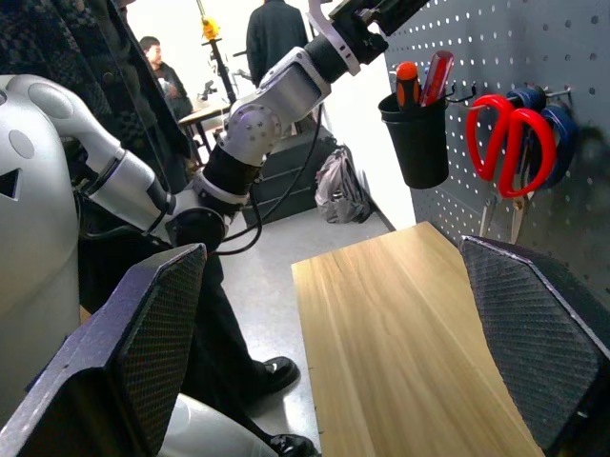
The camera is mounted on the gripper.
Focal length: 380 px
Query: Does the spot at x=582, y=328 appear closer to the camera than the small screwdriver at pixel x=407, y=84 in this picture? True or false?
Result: True
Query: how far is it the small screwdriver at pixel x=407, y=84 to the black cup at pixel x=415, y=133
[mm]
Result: 69 mm
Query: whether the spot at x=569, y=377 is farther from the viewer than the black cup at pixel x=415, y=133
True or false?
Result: False
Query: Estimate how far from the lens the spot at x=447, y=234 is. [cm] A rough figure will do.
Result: 70 cm
